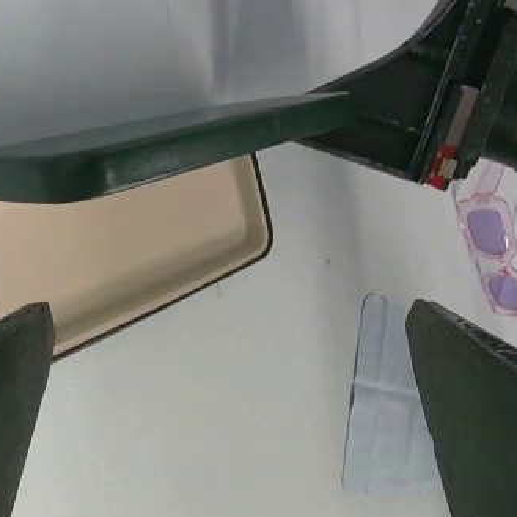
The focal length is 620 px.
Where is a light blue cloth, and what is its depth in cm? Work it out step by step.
Pixel: (388, 450)
Endpoints: (391, 304), (391, 494)
Apparent size = 494 − 304 = 190 px
Real size ≈ 13.8 cm
Depth = focal length × real size / apparent size = 620 × 13.8 / 190 = 45.0 cm
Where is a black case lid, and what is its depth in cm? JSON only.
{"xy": [88, 164], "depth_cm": 16.5}
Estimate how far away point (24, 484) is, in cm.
23.2
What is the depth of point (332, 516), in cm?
38.9
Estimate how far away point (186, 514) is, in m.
0.295
